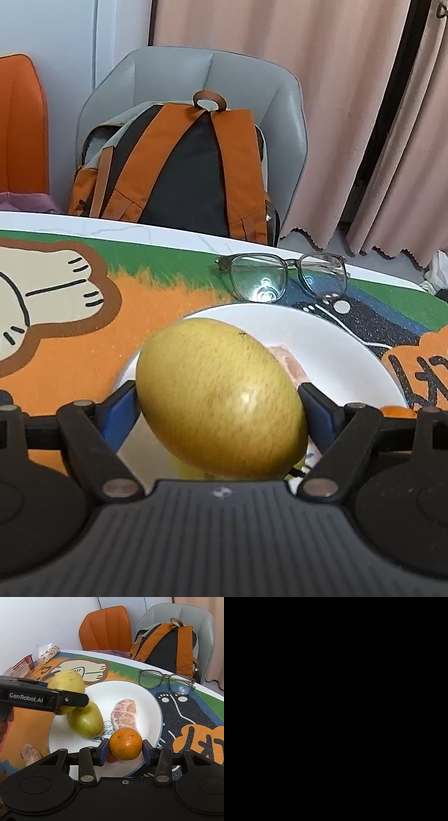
Find the distance between the orange at (125, 744) and the camera. Reply in plain English. The depth is 5.0 inches.
the camera and the plate at (138, 693) less than 7.4 inches apart? (yes/no) no
From where this photo was taken, how far away is the point at (93, 757)? Reply in plain English. 3.7 inches from the camera.
In this image, is the point at (113, 624) over 67 inches away from the camera? (yes/no) no
Need the closer of the point at (143, 681) and the point at (74, 667) to the camera. Reply in plain English. That would be the point at (143, 681).
If I'm looking through this camera, how far away is the point at (218, 631)? Reply in plain English. Looks like 27.7 inches.
What is the distance between the camera and the point at (178, 761)? Reply in plain English. Its depth is about 3.1 inches.
